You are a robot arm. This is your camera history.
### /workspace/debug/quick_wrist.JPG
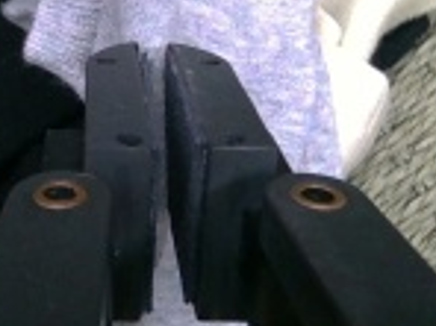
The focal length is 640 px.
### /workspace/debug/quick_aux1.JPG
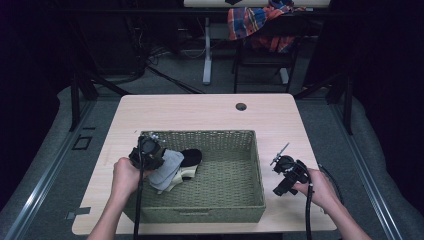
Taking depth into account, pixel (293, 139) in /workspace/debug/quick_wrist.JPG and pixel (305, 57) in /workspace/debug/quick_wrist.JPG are 1.9cm apart.
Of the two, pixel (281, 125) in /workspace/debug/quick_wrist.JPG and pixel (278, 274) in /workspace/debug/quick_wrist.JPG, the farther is pixel (281, 125) in /workspace/debug/quick_wrist.JPG.
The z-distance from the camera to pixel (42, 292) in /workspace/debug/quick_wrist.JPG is 6.0cm.
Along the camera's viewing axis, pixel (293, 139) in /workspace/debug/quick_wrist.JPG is 13.4cm out.
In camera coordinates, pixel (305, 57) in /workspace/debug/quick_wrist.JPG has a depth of 14.0cm.
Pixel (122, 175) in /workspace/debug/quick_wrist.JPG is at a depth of 8.4cm.
